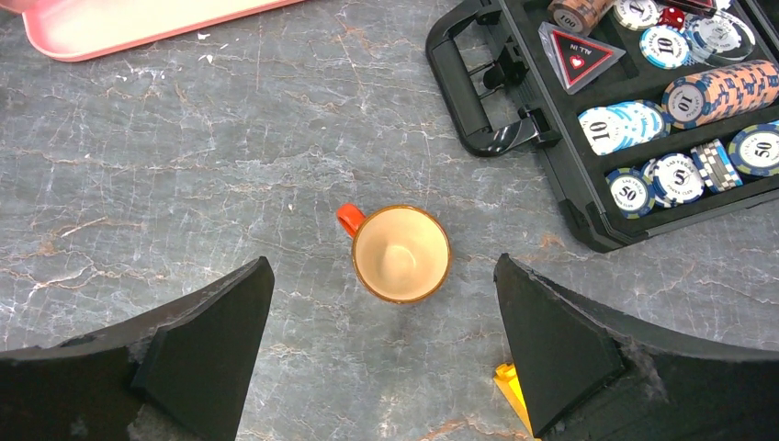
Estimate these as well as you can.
The brown cup @ column 401, row 252 is roughly 0.063m across.
The depth at the brown cup @ column 401, row 252 is 0.258m.
